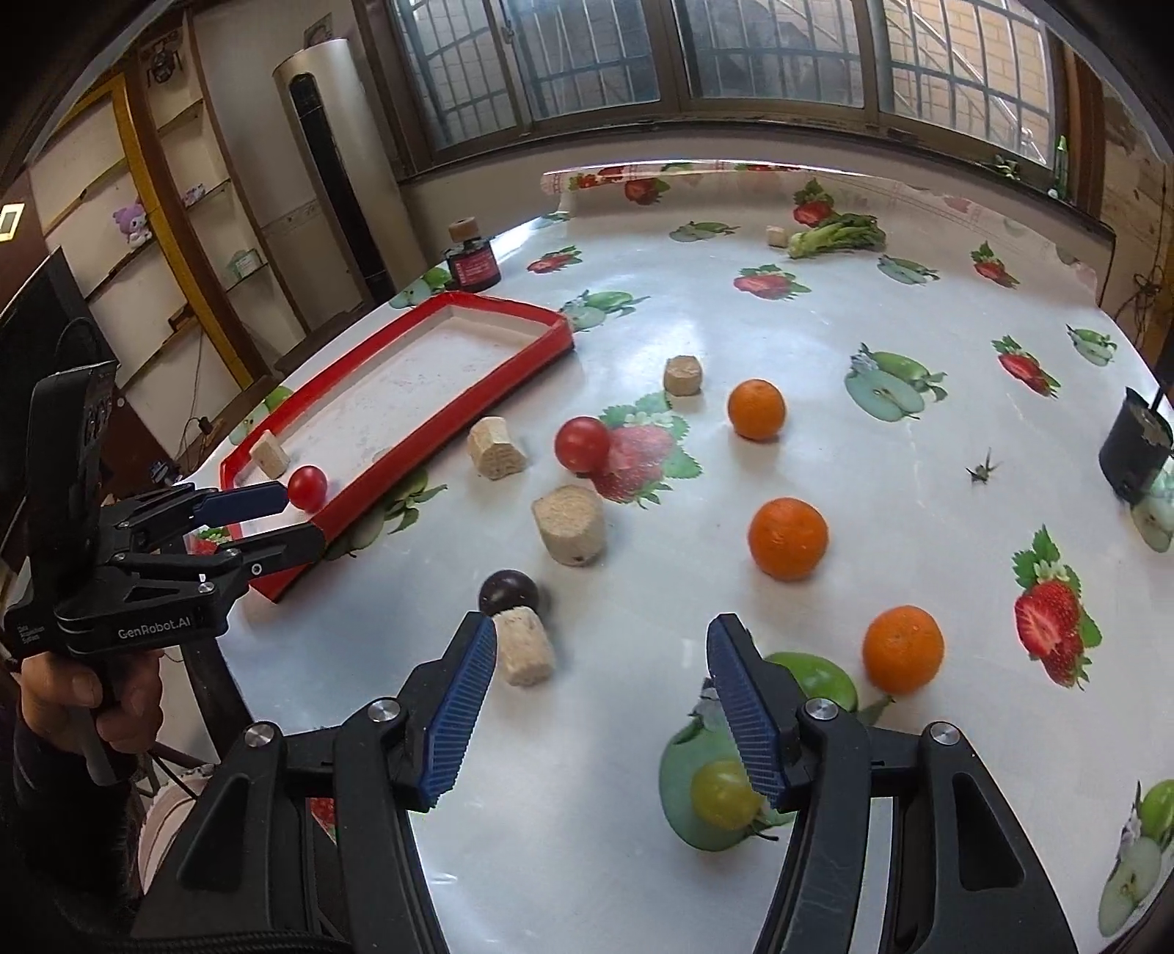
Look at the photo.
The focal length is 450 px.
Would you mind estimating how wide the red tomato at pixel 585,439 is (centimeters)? 3.0
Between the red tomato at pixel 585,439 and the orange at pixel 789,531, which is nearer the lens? orange
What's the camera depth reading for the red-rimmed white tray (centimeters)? 34.6
